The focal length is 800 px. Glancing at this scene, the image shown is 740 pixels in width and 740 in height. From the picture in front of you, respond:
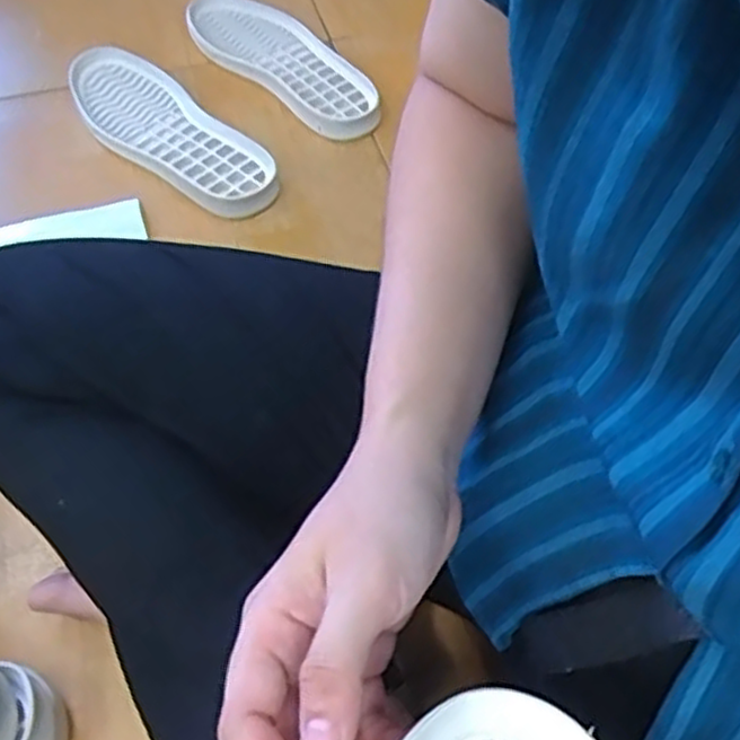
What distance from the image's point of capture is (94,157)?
0.769 meters

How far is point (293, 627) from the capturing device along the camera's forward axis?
0.284 metres

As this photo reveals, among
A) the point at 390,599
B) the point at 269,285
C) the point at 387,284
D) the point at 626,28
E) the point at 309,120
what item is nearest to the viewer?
the point at 626,28

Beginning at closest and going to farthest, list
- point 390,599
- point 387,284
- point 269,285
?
point 390,599 < point 387,284 < point 269,285

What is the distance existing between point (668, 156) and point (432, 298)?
14.1cm

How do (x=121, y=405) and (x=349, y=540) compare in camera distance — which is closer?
(x=349, y=540)

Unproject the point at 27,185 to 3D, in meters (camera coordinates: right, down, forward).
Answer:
(-0.320, -0.172, 0.740)

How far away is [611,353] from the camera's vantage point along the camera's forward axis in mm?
296

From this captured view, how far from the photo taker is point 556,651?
0.363 metres

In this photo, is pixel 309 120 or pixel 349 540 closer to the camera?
pixel 349 540

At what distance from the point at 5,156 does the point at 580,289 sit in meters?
0.668

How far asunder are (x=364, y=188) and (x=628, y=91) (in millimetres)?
533

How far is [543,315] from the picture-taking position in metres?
0.383

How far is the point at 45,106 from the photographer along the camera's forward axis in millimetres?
825

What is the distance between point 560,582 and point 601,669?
3.8 centimetres

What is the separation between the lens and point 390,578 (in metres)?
0.279

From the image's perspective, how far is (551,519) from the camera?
35.5 cm

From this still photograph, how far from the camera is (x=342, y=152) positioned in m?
0.776

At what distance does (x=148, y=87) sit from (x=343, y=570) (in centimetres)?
68.6

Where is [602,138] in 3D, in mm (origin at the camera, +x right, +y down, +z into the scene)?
(71, -71, 242)

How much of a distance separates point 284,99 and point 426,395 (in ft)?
1.919

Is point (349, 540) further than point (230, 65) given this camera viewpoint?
No

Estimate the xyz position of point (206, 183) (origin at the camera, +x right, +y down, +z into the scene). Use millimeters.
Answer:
(-151, -174, 736)
